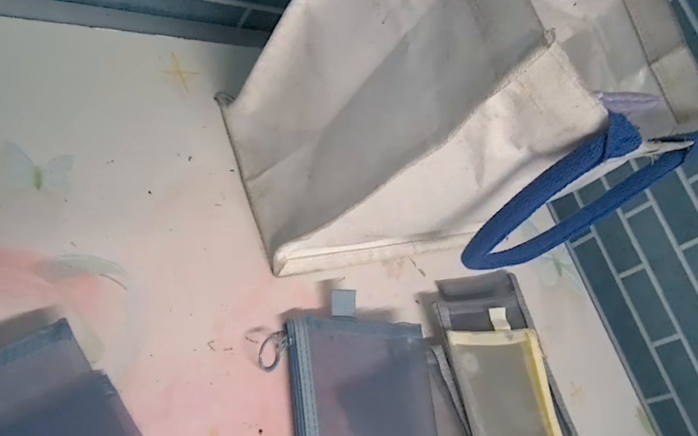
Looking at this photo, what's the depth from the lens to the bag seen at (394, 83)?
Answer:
about 355 mm
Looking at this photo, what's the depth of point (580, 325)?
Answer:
about 658 mm
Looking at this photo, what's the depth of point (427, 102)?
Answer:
about 335 mm
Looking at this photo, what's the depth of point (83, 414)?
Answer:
about 297 mm
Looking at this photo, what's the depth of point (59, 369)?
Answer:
about 301 mm
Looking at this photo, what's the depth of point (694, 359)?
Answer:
about 691 mm
